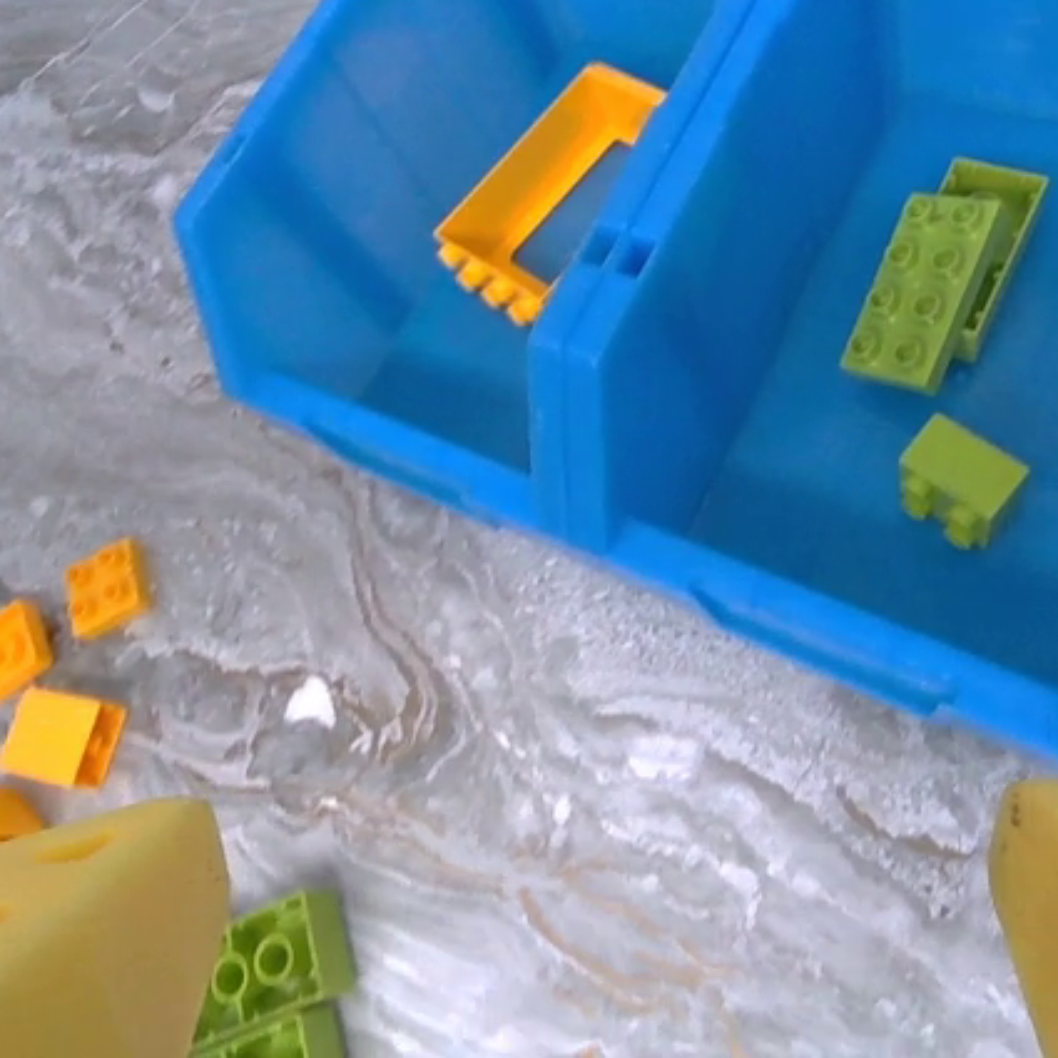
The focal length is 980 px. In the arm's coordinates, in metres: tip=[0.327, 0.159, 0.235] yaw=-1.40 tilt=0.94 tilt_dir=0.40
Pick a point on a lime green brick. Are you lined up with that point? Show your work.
Lime green brick: at (959, 479)
Spot straight below the gripper: (834, 906)
Gap right in the picture ≈ 0.053 m
Gap up in the picture ≈ 0.111 m
Picture right, in the arm's axes = (cos(yaw), sin(yaw)) = (cos(-1.40), sin(-1.40)) = (0.170, -0.985)
Picture up, in the arm's axes = (-sin(yaw), cos(yaw)) = (0.985, 0.170)
Move = gap right * picture right + gap up * picture up = 0.053 * (0.170, -0.985) + 0.111 * (0.985, 0.170) = (0.118, -0.033) m
New position = tip + move = (0.327, 0.159) + (0.118, -0.033) = (0.445, 0.126) m
Length of the move = sqrt(0.118^2 + (-0.033)^2) = 0.123 m
Lined up (within 0.02 m)? 0.123 >= 0.02, so no
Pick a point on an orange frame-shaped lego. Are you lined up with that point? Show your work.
Orange frame-shaped lego: at (606, 105)
Spot straight below the gripper: (834, 906)
Gap right in the picture ≈ -0.051 m
Gap up in the picture ≈ 0.296 m
Picture right, in the arm's axes = (cos(yaw), sin(yaw)) = (cos(-1.40), sin(-1.40)) = (0.170, -0.985)
Picture up, in the arm's axes = (-sin(yaw), cos(yaw)) = (0.985, 0.170)
Move = gap right * picture right + gap up * picture up = -0.051 * (0.170, -0.985) + 0.296 * (0.985, 0.170) = (0.283, 0.101) m
New position = tip + move = (0.327, 0.159) + (0.283, 0.101) = (0.610, 0.260) m
Length of the move = sqrt(0.283^2 + 0.101^2) = 0.300 m
Lined up (within 0.02 m)? 0.300 >= 0.02, so no
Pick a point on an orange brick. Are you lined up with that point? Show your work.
Orange brick: at (63, 738)
Spot straight below the gripper: (834, 906)
Gap right in the picture ≈ -0.276 m
Gap up in the picture ≈ 0.064 m
Picture right, in the arm's axes = (cos(yaw), sin(yaw)) = (cos(-1.40), sin(-1.40)) = (0.170, -0.985)
Picture up, in the arm's axes = (-sin(yaw), cos(yaw)) = (0.985, 0.170)
Move = gap right * picture right + gap up * picture up = -0.276 * (0.170, -0.985) + 0.064 * (0.985, 0.170) = (0.016, 0.283) m
New position = tip + move = (0.327, 0.159) + (0.016, 0.283) = (0.343, 0.442) m
Length of the move = sqrt(0.016^2 + 0.283^2) = 0.283 m
Lined up (within 0.02 m)? 0.283 >= 0.02, so no
